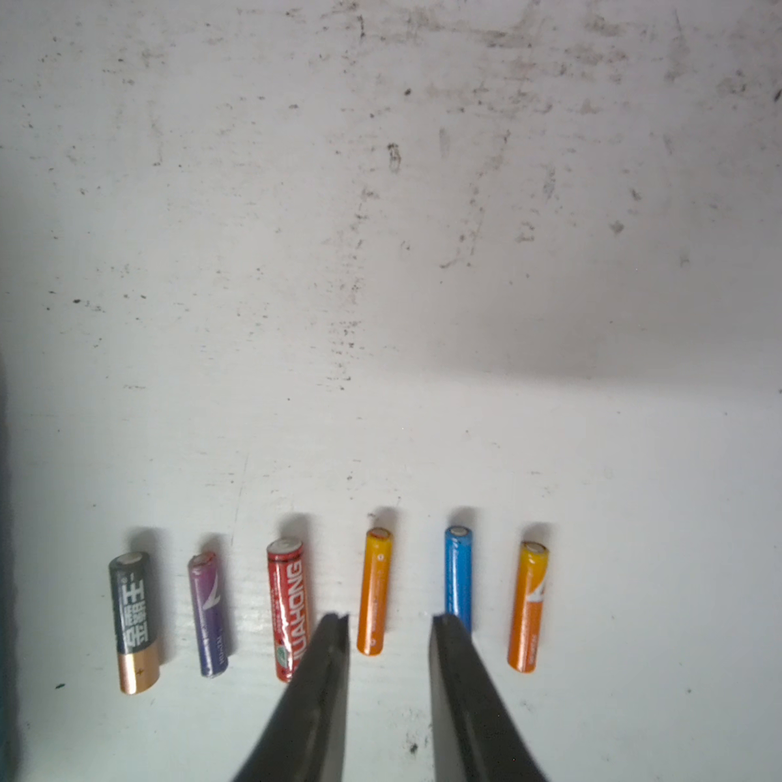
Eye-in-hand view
Right now, the orange battery @ [531, 565] is 80 millimetres from the gripper tips.
Along the gripper's pointing direction, the dark blue battery @ [205, 571] lies ahead of the fingertips by 54 millimetres.
Along where the gripper points, the separation between its tips and the red battery @ [288, 584] is 48 millimetres.
The lateral offset of the dark blue battery @ [205, 571] from the gripper fingertips is 65 millimetres left.
The left/right displacement of the red battery @ [288, 584] relative to the tool tip is 33 millimetres left.
